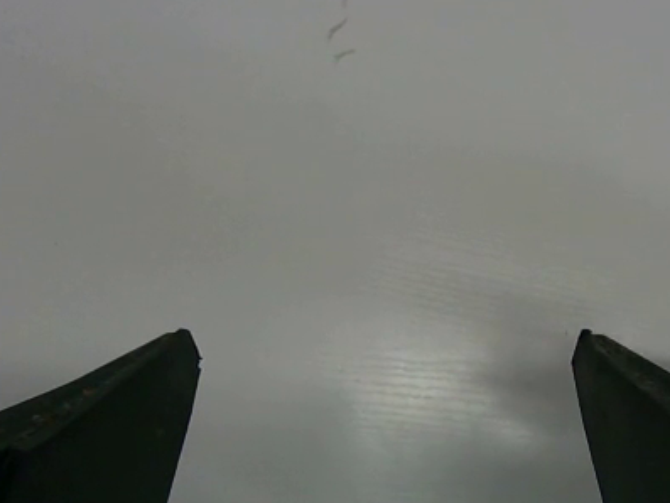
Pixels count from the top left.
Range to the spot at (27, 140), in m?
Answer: ~0.373 m
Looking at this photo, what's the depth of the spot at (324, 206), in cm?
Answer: ~37.8 cm
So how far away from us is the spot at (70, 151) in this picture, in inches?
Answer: ~14.7 in
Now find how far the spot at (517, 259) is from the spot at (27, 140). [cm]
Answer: ~27.7 cm
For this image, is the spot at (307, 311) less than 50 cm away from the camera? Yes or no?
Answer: Yes
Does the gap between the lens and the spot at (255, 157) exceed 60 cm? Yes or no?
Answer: No
